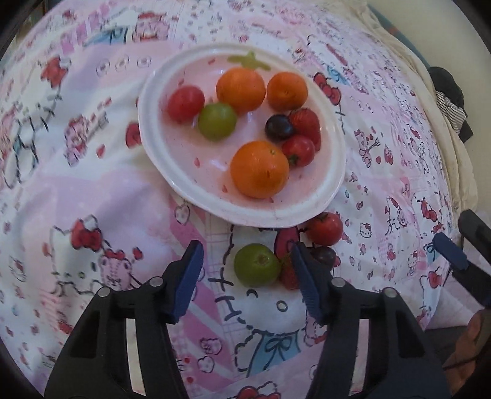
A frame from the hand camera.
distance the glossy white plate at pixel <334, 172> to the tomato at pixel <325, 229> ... 6.1cm.
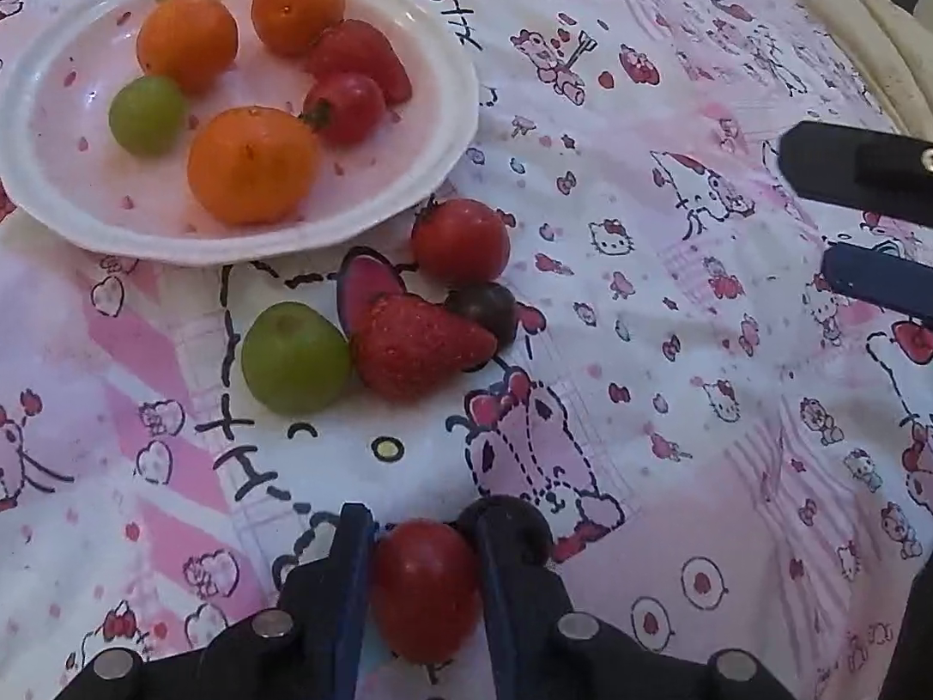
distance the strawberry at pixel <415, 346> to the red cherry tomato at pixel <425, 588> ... 6.4cm.
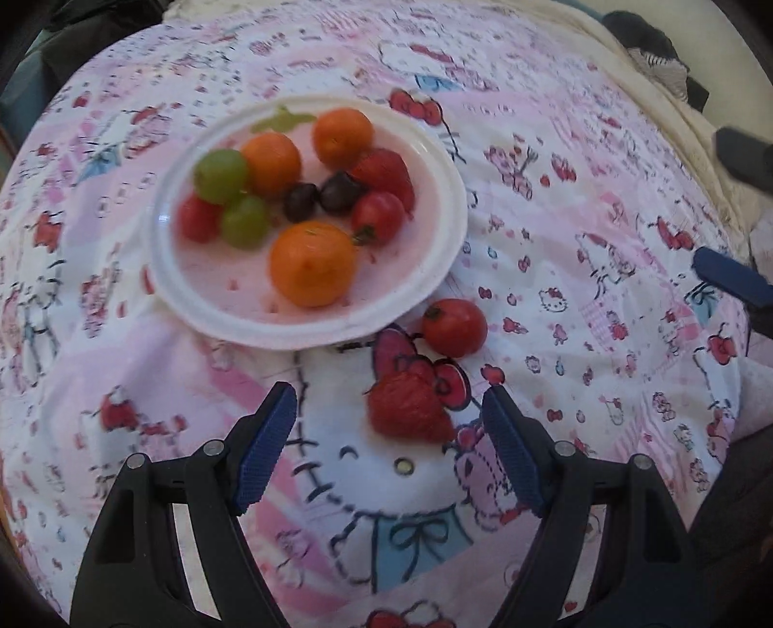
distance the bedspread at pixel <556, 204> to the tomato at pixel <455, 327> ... 15.4cm.
